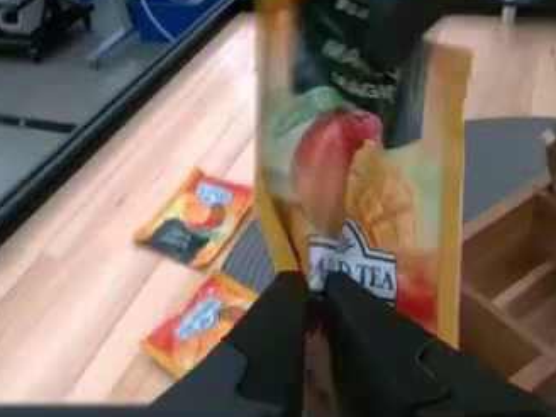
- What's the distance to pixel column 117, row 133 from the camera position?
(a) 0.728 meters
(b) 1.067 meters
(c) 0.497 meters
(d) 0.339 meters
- c
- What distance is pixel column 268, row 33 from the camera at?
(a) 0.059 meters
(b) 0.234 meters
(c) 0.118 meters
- c
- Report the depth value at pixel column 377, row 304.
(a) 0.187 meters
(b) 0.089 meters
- b
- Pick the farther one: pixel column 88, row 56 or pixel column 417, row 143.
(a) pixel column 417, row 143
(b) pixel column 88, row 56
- b
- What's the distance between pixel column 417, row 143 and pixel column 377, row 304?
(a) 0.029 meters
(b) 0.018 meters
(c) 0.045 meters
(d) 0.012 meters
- c
